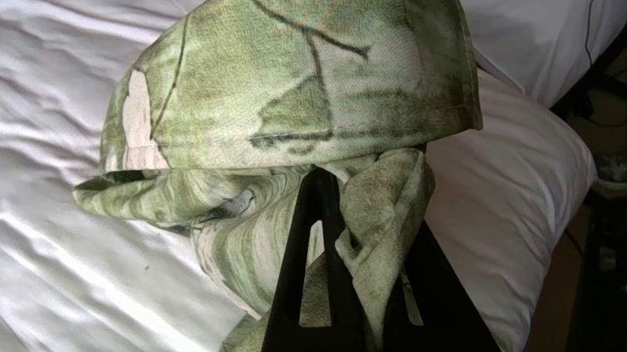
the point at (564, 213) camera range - 62.4 cm
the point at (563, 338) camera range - 51.7 cm
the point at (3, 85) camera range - 51.0 cm
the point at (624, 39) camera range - 120.4 cm
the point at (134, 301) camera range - 41.0 cm
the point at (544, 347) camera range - 51.1 cm
